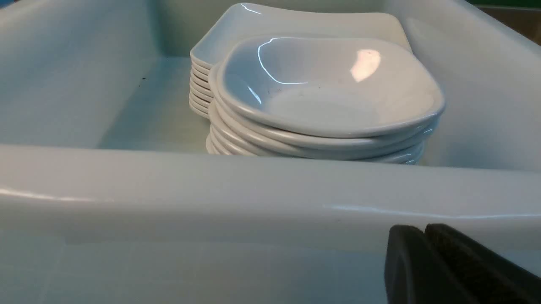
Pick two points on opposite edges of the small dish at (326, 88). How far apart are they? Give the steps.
Actual span ≈ 11.9 cm
Opposite edges: (217, 85), (440, 90)
Span in pixels = √((440 - 217)² + (90 - 85)²) = 223 px
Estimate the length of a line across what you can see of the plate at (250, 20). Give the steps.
Actual span ≈ 24.0 cm
Opposite edges: (202, 38), (398, 20)
Span in pixels = √((398 - 202)² + (38 - 20)²) = 197 px
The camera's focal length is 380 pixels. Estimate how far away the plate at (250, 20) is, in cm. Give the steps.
Distance from the camera = focal length × actual span / span in pixels = 380 × 24.0 / 197 = 46.3 cm
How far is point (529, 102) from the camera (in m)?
0.258
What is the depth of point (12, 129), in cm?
27.9
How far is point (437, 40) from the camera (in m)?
0.382
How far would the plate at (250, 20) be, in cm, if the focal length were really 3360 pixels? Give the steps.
Distance from the camera = focal length × actual span / span in pixels = 3360 × 24.0 / 197 = 409.3 cm
